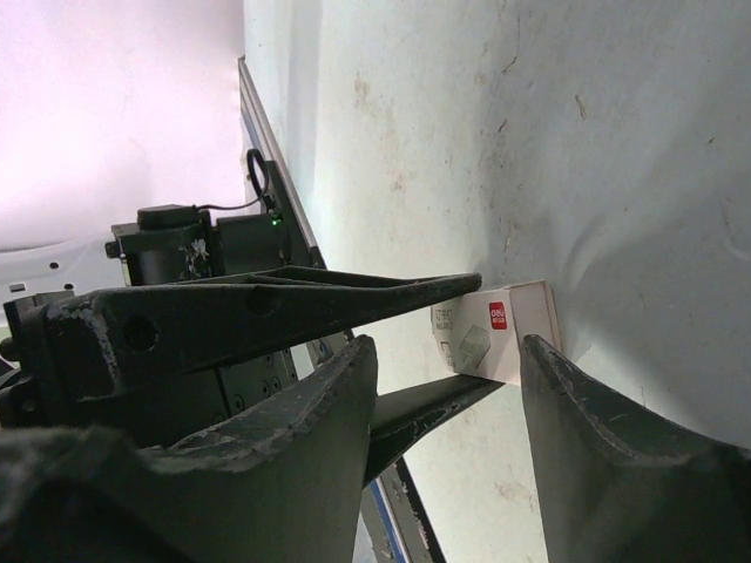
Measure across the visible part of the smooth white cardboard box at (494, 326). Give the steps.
Physical span ≈ 3.0 cm
Opposite edges: (487, 289), (506, 382)
Span in pixels = √((506 − 487)² + (382 − 289)²) = 95 px
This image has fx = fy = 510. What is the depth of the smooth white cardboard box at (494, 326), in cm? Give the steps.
Distance = focal length × physical span / span in pixels = 510 × 3.0 / 95 = 16.1 cm
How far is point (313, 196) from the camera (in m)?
0.409
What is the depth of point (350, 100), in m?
0.296
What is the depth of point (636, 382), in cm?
13.2
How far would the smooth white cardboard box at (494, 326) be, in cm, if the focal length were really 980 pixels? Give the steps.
Distance = focal length × physical span / span in pixels = 980 × 3.0 / 95 = 30.9 cm
